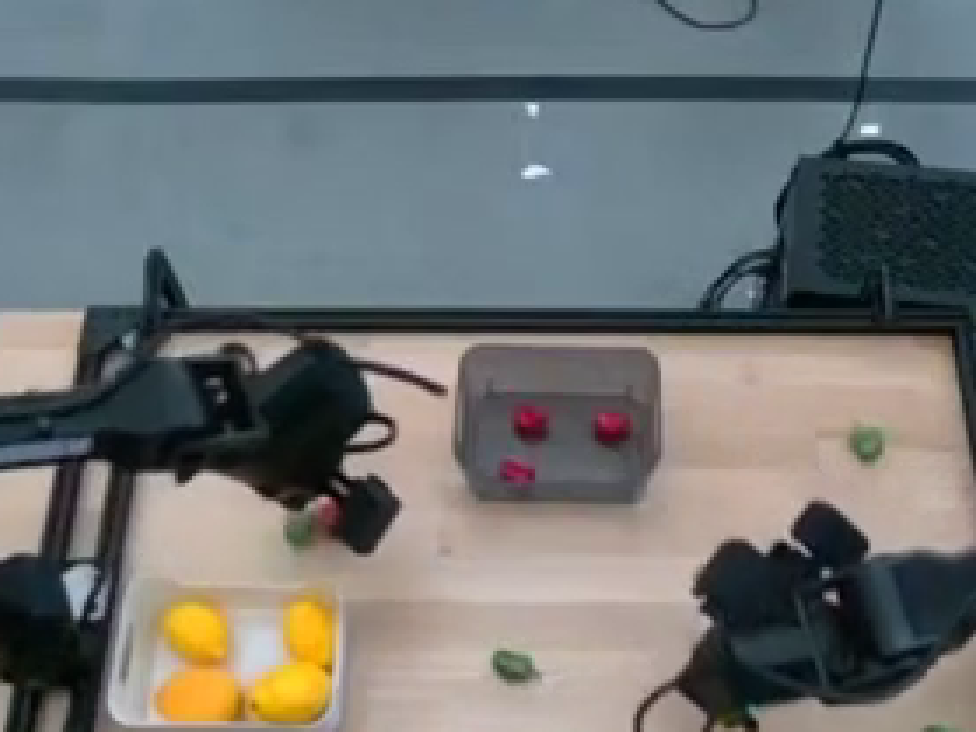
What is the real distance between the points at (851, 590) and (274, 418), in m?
0.42
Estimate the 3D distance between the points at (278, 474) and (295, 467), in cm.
1.7
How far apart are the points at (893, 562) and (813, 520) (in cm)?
15.8
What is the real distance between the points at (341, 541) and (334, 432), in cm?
8.8
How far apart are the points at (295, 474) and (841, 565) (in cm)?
43.6
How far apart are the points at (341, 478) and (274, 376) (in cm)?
14.2
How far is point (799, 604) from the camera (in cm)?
75.4
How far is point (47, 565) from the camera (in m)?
0.93
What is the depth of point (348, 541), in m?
0.89
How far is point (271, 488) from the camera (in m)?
0.88
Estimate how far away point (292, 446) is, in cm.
87.2
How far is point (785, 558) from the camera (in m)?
0.88
